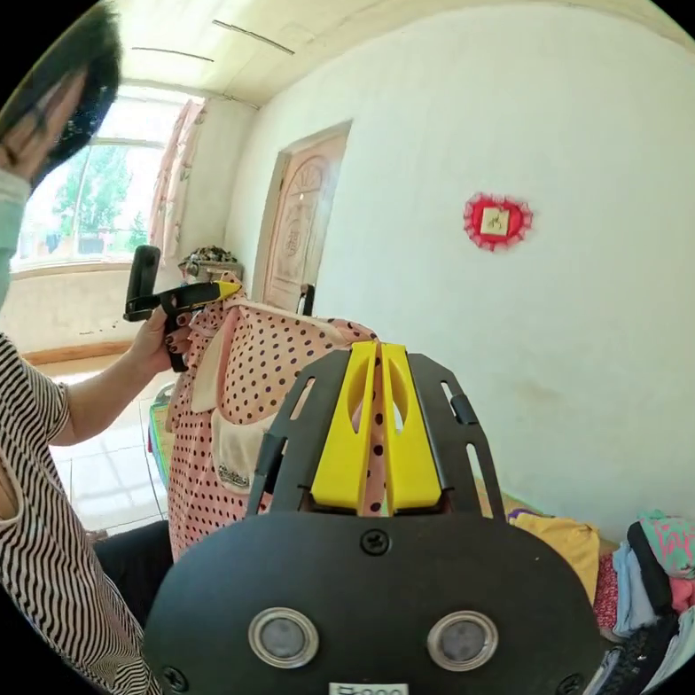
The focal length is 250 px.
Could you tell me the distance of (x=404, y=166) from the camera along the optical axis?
1049 mm

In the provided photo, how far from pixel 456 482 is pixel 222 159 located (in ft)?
12.94

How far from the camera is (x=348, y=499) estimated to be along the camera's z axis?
0.06 m

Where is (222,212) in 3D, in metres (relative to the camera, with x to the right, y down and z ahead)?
(-1.735, -1.804, 2.866)

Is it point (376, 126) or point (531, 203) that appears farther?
point (376, 126)

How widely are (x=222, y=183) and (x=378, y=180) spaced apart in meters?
2.71

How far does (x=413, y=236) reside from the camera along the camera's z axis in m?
1.07

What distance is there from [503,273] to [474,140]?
63.8 centimetres

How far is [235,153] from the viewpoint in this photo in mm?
2595

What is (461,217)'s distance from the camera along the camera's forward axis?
0.89m

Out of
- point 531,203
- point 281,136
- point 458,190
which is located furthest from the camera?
point 281,136

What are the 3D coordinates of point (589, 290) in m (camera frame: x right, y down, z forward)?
(0.792, -0.196, 0.557)

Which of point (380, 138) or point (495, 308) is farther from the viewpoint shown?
point (380, 138)

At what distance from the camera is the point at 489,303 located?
845 millimetres

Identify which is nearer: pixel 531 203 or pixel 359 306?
pixel 531 203

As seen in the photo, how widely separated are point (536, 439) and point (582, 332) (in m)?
0.43

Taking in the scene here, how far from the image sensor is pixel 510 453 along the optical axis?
31.54 inches

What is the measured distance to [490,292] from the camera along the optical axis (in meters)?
0.84

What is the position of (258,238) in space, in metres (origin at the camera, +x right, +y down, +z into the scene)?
(-0.904, -1.070, 2.271)

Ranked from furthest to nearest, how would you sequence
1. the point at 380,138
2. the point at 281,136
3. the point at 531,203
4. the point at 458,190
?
the point at 281,136 > the point at 380,138 > the point at 458,190 > the point at 531,203

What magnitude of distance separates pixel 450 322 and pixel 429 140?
0.92 metres

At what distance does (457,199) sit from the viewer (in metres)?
0.88

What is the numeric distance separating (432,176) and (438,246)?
0.36m
